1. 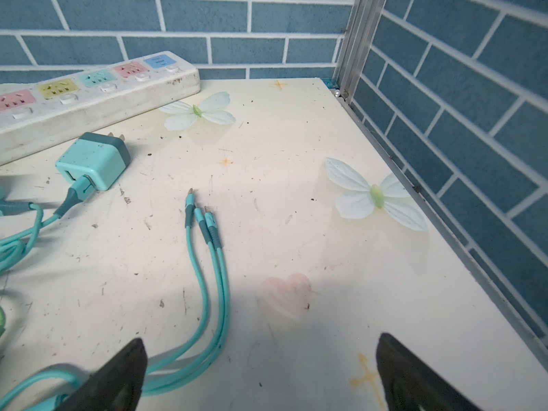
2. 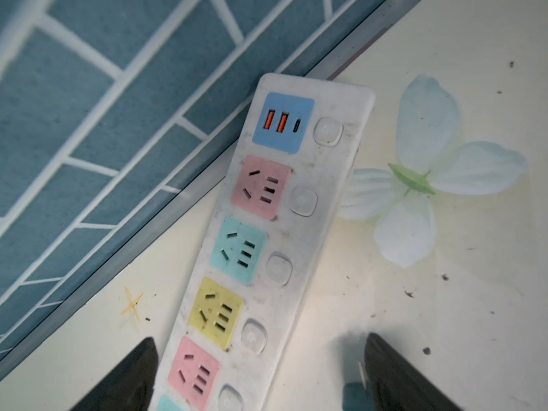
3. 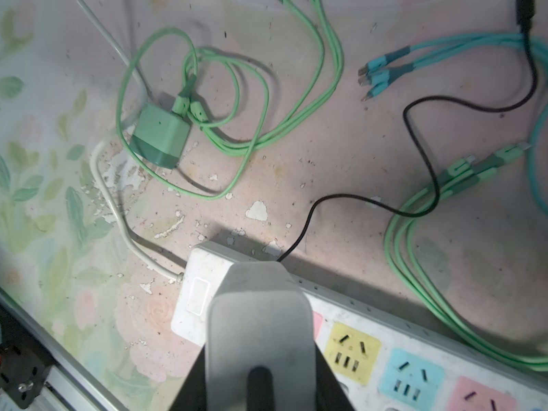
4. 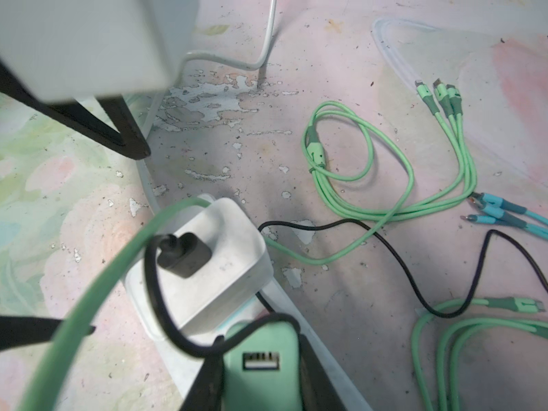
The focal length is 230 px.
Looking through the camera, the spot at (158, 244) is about 0.069 meters away.
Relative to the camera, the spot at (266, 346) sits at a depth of 0.076 meters.
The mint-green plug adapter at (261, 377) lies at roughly 0.073 meters from the camera.
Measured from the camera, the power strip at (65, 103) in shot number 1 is 0.236 meters away.
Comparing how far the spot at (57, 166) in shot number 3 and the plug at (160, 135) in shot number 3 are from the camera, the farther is the spot at (57, 166) in shot number 3.
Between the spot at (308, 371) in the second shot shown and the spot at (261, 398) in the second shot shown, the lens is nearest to the spot at (261, 398) in the second shot shown.
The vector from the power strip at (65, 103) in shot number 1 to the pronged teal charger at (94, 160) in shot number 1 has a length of 0.102 meters.
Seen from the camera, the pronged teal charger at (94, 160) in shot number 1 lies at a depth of 0.193 meters.
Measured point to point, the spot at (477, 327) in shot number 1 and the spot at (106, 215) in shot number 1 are 0.301 meters apart.
